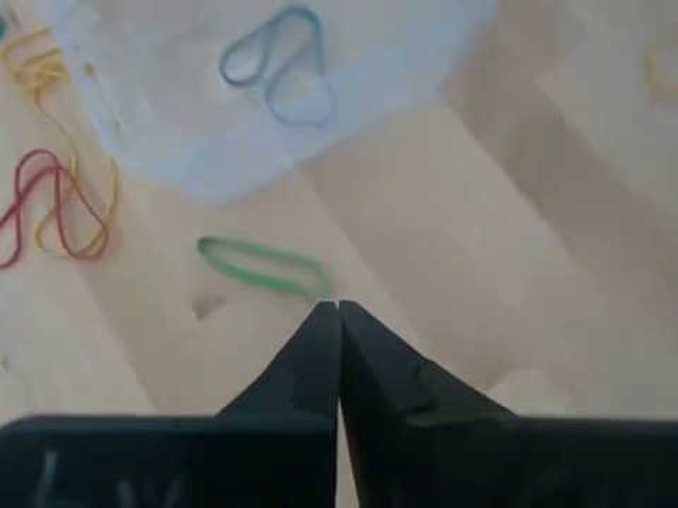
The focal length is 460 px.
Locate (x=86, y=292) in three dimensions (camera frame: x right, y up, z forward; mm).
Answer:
(-147, -23, 253)

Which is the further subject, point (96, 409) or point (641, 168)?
point (641, 168)

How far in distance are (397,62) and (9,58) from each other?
258 mm

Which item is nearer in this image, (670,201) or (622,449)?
(622,449)

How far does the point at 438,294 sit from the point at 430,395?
0.191 meters

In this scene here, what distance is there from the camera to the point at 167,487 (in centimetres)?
3.4

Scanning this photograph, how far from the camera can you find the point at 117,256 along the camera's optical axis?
0.845 ft

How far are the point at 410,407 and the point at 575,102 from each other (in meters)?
0.267

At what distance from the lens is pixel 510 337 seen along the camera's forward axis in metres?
0.247

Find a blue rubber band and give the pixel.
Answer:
(283,62)

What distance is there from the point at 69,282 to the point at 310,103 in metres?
0.177

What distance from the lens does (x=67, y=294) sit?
0.829ft

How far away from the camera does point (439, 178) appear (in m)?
0.265

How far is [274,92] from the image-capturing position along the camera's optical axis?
275 mm

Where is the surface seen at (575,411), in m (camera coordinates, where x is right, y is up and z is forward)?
(0.116, -0.078, 0.239)

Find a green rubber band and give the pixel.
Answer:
(260, 264)

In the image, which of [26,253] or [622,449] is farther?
[26,253]

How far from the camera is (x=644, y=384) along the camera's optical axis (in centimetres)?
24.2

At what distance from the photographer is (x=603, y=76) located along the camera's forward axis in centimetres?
27.7
